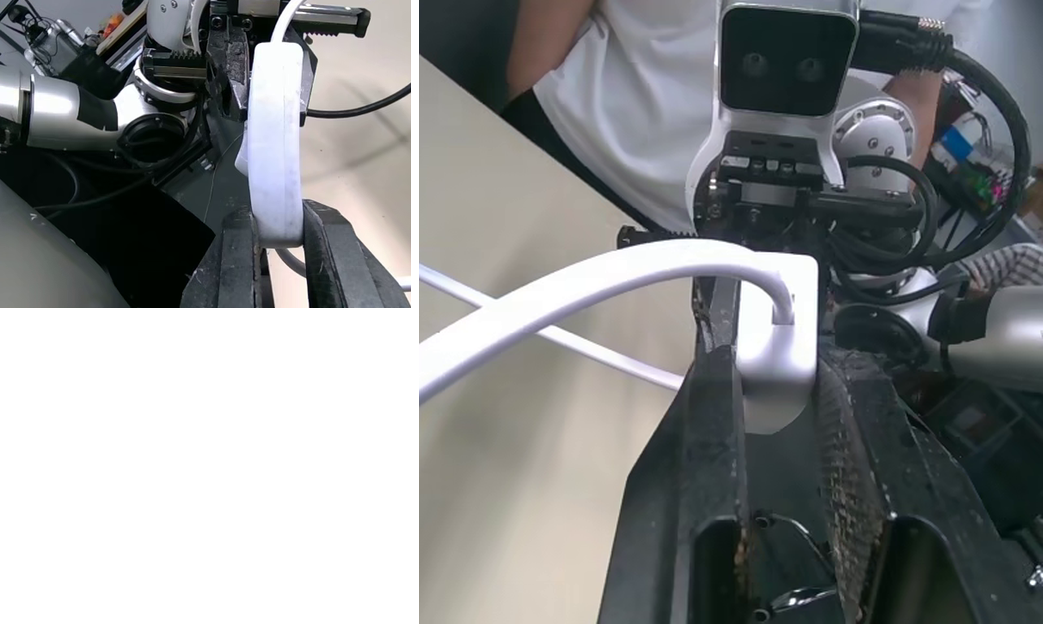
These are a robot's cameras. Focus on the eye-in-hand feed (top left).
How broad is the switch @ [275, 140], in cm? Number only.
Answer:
1.4
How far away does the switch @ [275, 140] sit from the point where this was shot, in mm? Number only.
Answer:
92
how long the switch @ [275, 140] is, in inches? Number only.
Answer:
2.3
